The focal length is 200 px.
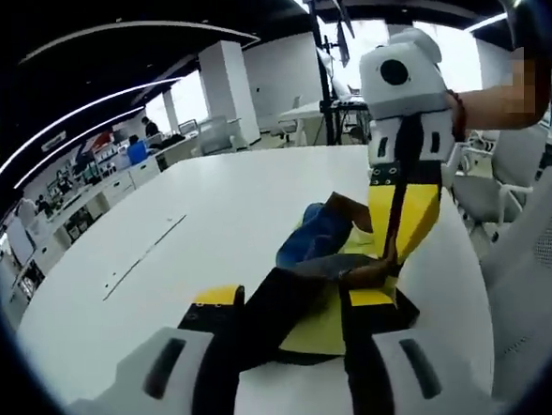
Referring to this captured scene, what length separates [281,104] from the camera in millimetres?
4588

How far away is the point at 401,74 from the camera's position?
102 mm

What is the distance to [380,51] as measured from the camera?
4.02 inches

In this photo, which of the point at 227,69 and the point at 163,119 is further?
the point at 163,119

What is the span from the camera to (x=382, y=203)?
11.5 centimetres

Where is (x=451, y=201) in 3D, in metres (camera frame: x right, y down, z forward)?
(0.324, -0.010, 0.260)

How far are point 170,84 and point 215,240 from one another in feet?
22.063

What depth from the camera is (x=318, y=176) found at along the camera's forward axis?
1.508ft

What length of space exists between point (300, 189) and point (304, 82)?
478.0 cm

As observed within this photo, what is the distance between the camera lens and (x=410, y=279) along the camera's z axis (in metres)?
0.178

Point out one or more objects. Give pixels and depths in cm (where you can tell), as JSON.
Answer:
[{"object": "broad white table", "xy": [216, 208], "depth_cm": 43.0}, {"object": "yellow template", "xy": [320, 332]}]

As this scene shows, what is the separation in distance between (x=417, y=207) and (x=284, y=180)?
1.287ft

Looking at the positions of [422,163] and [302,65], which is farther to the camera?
[302,65]

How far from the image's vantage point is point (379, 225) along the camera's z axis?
0.110 m

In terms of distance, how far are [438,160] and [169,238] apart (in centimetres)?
44.0

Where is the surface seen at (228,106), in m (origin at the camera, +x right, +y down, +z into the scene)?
(-1.083, -2.202, 3.875)

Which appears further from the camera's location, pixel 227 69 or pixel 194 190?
pixel 227 69

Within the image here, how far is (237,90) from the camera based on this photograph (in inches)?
150.04
